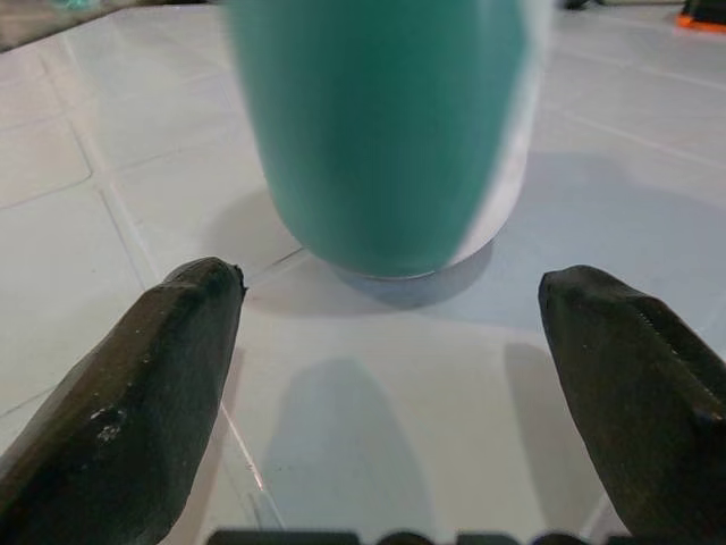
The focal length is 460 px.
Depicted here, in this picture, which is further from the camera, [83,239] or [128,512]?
[83,239]

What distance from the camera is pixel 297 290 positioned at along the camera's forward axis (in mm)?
144

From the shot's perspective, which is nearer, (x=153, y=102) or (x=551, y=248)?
(x=551, y=248)

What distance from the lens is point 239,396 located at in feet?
0.378

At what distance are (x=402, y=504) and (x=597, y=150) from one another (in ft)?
0.607

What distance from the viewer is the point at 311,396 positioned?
0.114 metres

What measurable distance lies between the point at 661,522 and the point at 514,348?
0.198 ft

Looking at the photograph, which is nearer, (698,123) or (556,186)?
(556,186)

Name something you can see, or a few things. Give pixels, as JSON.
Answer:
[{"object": "cup", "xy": [380, 124]}]

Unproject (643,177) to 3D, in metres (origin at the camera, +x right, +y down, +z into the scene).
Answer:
(0.117, -0.036, 0.189)

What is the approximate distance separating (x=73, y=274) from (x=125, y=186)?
0.204 ft

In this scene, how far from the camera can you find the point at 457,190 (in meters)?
0.109

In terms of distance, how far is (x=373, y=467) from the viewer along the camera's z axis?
0.326 ft

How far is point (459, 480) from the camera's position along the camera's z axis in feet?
0.315

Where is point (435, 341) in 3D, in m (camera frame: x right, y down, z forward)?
(0.020, 0.020, 0.125)

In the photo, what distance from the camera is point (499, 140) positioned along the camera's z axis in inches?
3.95

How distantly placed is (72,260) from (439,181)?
135mm

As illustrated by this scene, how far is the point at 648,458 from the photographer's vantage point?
0.066 metres
